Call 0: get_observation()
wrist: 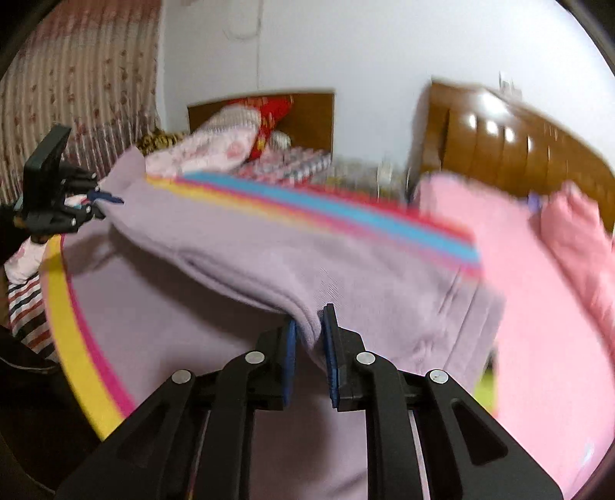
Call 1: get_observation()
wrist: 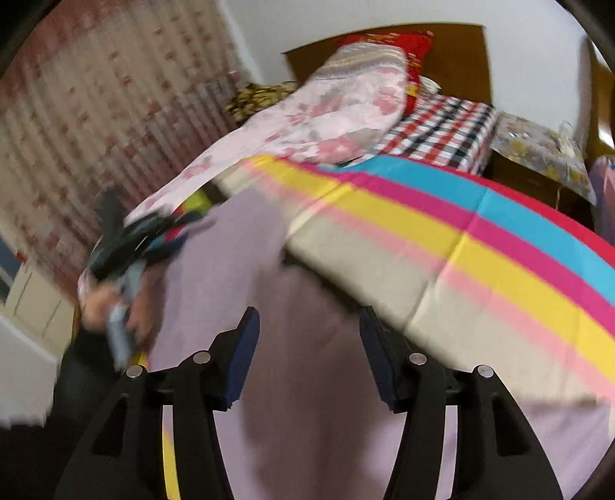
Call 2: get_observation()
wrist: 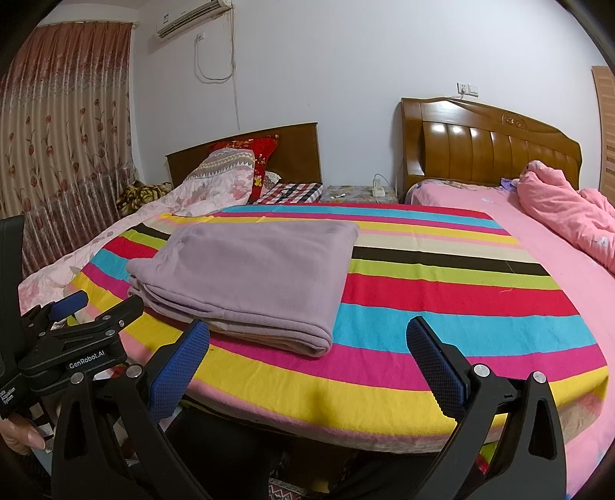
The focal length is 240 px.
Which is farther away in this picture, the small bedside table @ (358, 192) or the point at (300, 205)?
I'd go with the small bedside table @ (358, 192).
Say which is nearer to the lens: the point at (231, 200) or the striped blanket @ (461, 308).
Pretty sure it's the striped blanket @ (461, 308).
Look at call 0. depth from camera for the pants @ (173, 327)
Looks like 22.0cm.
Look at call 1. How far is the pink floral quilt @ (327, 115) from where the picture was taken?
Around 80.5cm.
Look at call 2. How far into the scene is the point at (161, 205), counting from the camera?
Looks like 134.9cm.
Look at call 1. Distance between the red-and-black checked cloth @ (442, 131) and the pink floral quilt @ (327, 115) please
45.0cm
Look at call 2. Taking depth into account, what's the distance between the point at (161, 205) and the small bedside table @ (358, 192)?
Just about 132.0cm.
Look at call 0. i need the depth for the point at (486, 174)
Roughly 99.6cm.
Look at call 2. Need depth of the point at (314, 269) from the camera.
I'd estimate 27.4cm.
